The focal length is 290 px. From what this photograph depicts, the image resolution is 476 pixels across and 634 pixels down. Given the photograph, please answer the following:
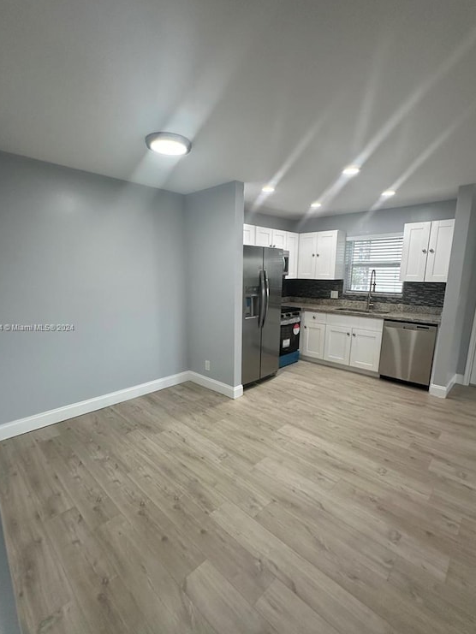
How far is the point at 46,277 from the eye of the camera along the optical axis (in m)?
2.65

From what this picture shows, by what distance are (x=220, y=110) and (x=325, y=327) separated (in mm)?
3512

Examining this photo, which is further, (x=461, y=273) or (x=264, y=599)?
(x=461, y=273)

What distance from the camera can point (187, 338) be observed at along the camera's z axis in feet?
12.9

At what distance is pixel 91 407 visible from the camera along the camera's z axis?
3.04m

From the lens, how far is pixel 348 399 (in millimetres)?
3451

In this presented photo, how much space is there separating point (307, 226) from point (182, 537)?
16.7 feet

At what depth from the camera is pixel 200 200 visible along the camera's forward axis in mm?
3502

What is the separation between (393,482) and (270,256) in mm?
2688

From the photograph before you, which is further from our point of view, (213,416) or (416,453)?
(213,416)

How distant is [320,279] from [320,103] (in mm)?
3544

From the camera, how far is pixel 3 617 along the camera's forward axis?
70cm

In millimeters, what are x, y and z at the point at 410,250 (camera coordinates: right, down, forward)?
(2355, -904, 3976)

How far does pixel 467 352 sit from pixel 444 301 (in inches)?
42.6

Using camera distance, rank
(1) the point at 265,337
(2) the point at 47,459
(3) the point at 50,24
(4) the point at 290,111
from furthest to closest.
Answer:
1. (1) the point at 265,337
2. (2) the point at 47,459
3. (4) the point at 290,111
4. (3) the point at 50,24

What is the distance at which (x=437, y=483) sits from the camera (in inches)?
82.0

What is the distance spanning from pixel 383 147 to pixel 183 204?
232 cm

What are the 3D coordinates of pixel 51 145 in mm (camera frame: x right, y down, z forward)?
(-1440, -1319, 2267)

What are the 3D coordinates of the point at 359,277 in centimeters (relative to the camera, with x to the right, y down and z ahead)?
(203, -65, 482)

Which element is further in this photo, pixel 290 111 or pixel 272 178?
pixel 272 178

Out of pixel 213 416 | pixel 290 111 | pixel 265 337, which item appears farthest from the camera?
pixel 265 337

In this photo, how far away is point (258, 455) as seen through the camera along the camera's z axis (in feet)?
7.72

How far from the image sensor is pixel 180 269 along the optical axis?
12.3ft
